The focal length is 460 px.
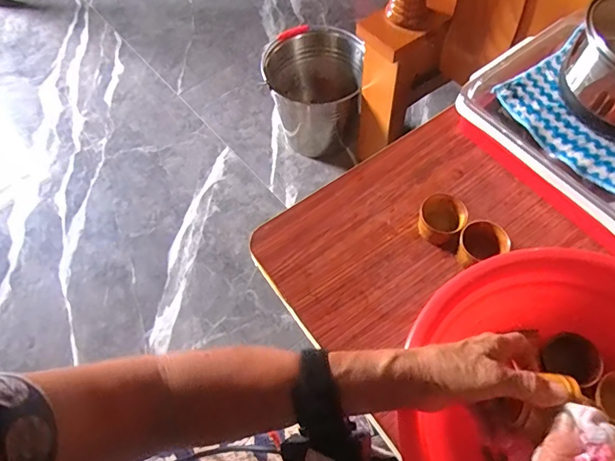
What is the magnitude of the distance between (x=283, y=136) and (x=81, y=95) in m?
0.68

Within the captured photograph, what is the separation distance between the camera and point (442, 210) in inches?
21.46

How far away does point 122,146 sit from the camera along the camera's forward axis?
128.8 centimetres

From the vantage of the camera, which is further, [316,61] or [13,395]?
[316,61]

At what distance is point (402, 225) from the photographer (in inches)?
22.17

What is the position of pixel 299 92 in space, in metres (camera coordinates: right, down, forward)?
(-0.021, -0.374, 1.236)

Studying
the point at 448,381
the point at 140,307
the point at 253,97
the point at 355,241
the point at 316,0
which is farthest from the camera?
the point at 316,0

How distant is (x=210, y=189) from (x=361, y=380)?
911 millimetres

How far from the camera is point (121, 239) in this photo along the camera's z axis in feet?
3.70

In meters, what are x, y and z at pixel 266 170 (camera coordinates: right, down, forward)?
(-0.105, -0.155, 1.183)

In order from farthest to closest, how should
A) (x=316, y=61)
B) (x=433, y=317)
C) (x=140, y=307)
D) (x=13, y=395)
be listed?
(x=316, y=61) > (x=140, y=307) > (x=433, y=317) > (x=13, y=395)

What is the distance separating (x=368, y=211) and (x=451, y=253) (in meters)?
0.11

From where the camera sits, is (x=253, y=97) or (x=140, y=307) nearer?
(x=140, y=307)

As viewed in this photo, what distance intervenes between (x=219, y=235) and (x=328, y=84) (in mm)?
501

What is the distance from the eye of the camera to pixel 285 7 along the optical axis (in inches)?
60.40

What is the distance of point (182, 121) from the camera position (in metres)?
1.32

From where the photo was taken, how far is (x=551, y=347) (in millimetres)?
466

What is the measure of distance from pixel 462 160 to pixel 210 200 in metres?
0.72

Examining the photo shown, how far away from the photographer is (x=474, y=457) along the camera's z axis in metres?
0.43

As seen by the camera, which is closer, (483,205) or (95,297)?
(483,205)

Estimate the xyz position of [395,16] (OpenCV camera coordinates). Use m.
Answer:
(0.166, -0.404, 0.859)

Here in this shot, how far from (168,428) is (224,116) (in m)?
1.09

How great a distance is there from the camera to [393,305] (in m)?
0.52
